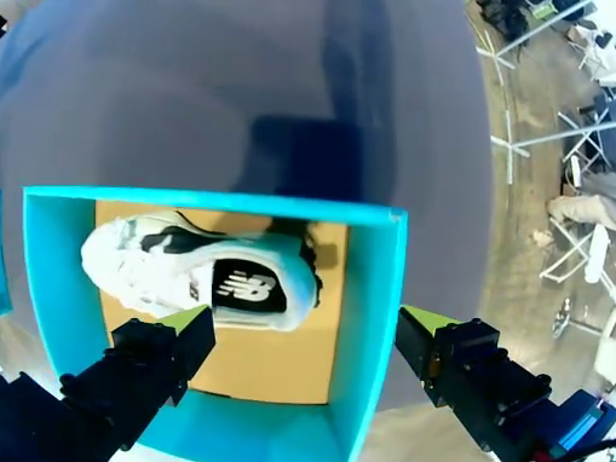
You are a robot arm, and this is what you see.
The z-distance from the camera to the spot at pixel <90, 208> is 26.2 centimetres.
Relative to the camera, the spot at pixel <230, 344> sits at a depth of 30.6 centimetres.
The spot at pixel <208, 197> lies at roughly 15.6 centimetres from the camera.
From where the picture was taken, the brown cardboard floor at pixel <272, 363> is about 31.3 centimetres away.
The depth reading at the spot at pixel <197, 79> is 27.4 centimetres.
